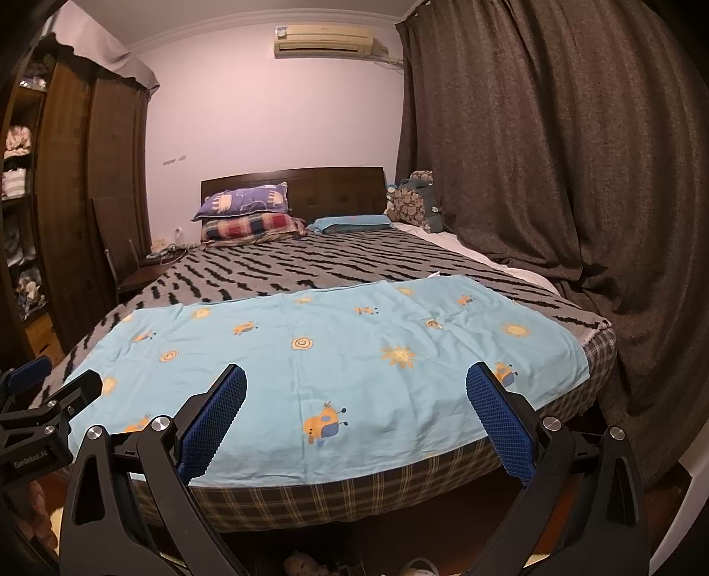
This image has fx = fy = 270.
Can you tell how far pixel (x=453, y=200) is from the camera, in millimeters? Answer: That's 1537 mm.
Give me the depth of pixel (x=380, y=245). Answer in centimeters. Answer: Its depth is about 146.0 cm.
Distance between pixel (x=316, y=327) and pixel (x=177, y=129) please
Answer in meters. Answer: approx 2.249 m
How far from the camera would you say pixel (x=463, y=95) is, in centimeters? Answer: I'd say 118.0 cm.
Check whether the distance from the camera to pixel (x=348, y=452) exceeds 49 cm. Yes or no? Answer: No
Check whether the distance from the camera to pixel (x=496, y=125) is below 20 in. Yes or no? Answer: No
